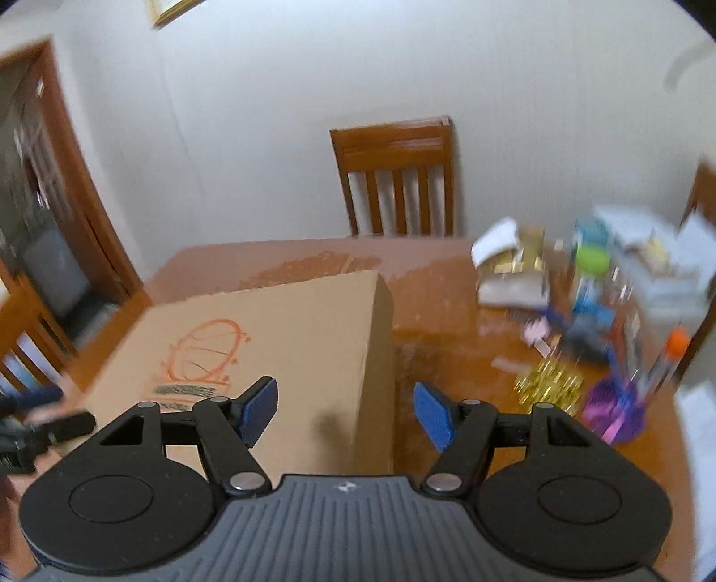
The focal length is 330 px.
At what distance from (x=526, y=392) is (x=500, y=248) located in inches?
7.06

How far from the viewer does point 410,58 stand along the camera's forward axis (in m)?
0.791

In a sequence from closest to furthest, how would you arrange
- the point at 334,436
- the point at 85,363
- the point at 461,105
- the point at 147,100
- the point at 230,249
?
the point at 334,436, the point at 85,363, the point at 230,249, the point at 461,105, the point at 147,100

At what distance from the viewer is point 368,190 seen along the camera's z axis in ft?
3.465

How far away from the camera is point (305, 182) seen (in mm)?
1207

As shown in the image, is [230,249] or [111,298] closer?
[230,249]

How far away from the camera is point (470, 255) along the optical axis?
0.515m

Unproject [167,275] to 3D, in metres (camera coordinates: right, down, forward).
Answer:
(-0.408, -0.074, 0.678)

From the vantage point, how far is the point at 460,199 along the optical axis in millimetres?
1054

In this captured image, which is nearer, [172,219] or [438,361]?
[438,361]

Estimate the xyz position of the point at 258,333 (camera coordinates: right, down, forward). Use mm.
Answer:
(-73, 21, 269)

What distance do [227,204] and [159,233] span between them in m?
0.639

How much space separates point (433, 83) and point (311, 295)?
0.910 meters

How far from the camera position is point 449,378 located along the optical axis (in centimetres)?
34.2

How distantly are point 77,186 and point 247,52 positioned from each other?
1.507 metres

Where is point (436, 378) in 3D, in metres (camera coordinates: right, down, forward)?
(0.097, 0.076, 0.347)

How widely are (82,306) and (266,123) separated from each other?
8.392 ft

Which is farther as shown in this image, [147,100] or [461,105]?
[147,100]

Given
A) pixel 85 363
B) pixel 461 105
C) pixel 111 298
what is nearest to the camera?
pixel 85 363

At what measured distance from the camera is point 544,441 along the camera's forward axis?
65 mm

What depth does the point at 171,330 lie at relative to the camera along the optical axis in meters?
0.306

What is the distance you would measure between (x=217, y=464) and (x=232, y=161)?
1417mm

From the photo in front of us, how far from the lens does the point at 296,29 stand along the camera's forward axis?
809 millimetres
